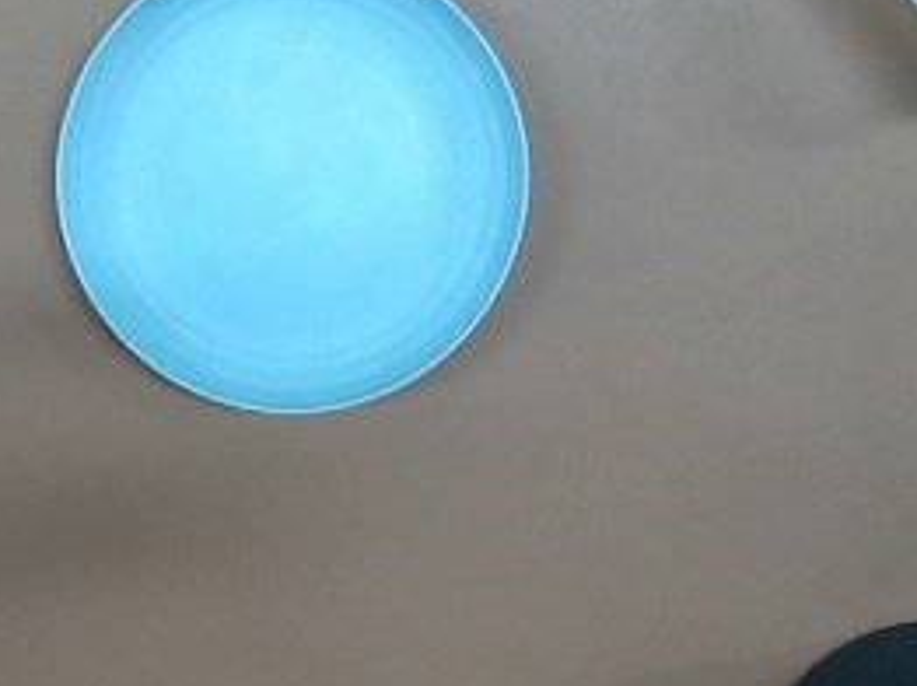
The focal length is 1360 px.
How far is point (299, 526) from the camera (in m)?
0.619
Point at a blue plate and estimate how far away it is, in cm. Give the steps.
Position in the image: (292, 176)
Endpoints: (57, 178), (530, 178)
Apparent span = 530 − 57 = 473 px
Physical span ≈ 20.3 cm
Depth = focal length × physical span ÷ apparent span = 1360 × 20.3 ÷ 473 = 58.4 cm
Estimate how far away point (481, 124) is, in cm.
58.5
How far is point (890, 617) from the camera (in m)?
0.619
